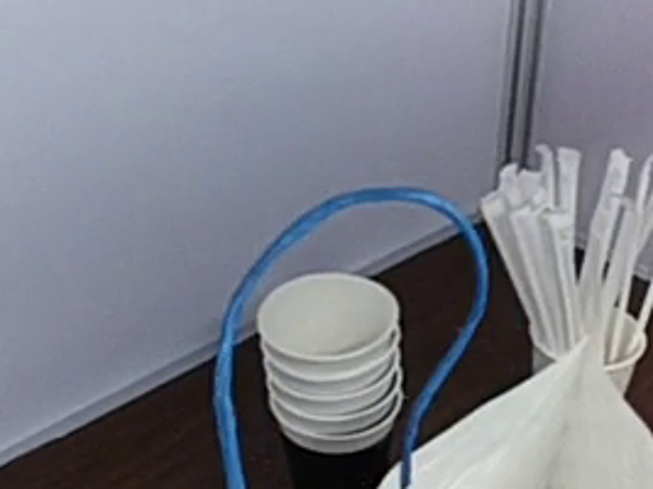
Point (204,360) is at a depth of 77.0 centimetres.
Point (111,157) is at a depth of 65.9 centimetres.
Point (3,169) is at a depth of 59.8 centimetres.
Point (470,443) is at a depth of 28.1 centimetres.
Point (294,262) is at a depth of 84.1 centimetres.
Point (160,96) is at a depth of 66.8 centimetres.
